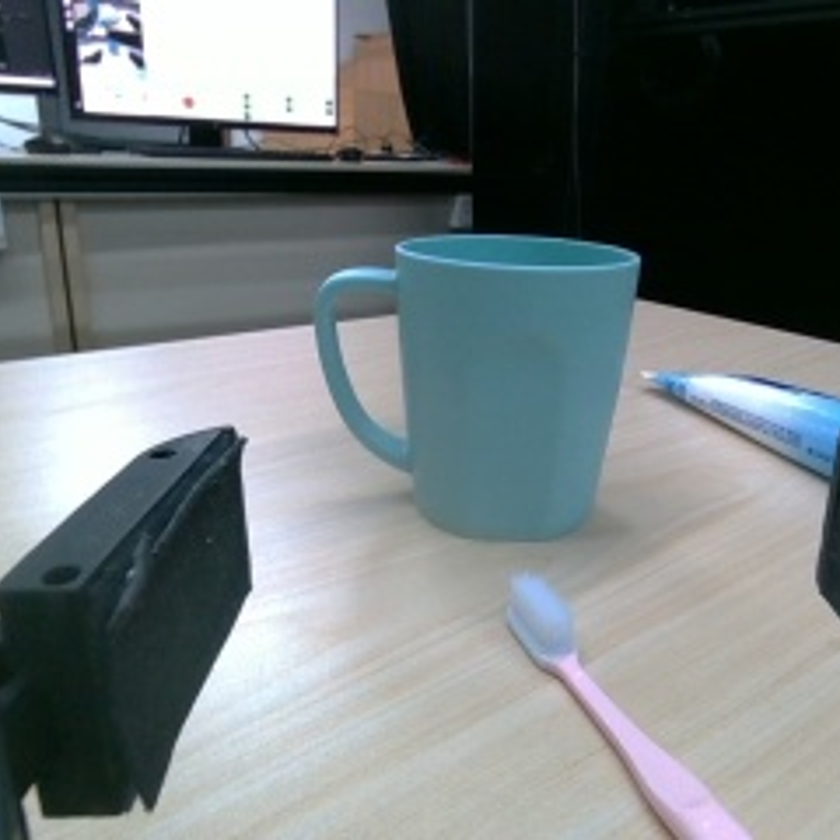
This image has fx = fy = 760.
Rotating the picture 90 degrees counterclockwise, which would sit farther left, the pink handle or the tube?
the tube
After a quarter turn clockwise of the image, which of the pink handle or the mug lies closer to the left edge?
the pink handle
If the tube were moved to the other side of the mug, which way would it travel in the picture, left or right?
left
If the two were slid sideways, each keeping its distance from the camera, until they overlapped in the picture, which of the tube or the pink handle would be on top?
the pink handle
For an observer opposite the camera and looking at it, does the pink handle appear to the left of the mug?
yes
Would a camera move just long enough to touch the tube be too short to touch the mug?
no
